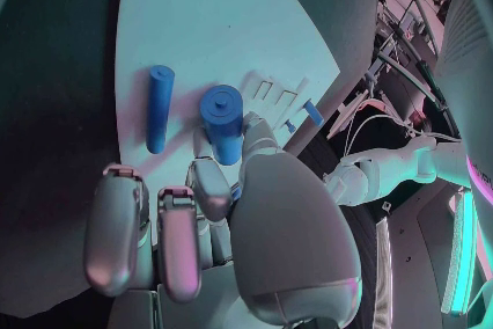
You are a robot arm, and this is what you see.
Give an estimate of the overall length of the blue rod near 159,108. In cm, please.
4.8 cm
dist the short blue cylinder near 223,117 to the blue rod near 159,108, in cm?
4.7 cm
